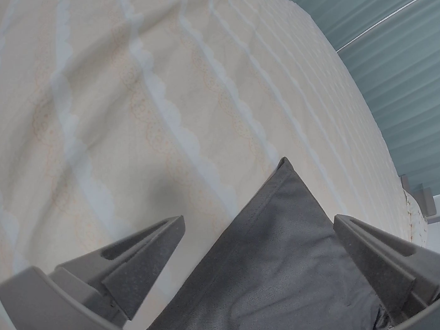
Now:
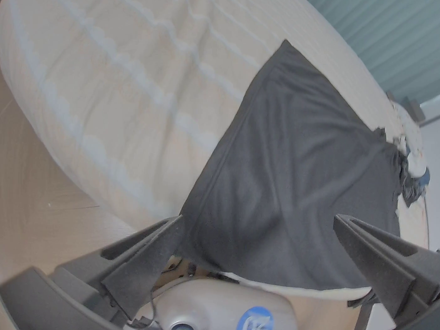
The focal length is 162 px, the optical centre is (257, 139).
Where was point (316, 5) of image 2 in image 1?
[350, 68]
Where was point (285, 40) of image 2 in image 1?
[287, 171]
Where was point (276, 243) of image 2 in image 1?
out of view
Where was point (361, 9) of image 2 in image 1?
[397, 83]
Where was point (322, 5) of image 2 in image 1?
[357, 69]
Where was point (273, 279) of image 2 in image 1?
out of view
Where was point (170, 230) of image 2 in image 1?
on the gripper
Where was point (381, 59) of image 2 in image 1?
[405, 141]
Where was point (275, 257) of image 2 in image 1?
out of view
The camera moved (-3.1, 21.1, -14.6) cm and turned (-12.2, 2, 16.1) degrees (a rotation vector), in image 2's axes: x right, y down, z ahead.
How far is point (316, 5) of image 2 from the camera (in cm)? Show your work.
Match in image 1: (350, 68)
Lens distortion: too large to triangulate
Depth by eye ≈ 115.6 cm
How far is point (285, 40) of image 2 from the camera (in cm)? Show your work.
Match in image 1: (287, 171)
Lens distortion: too large to triangulate
Depth by eye ≈ 33.1 cm
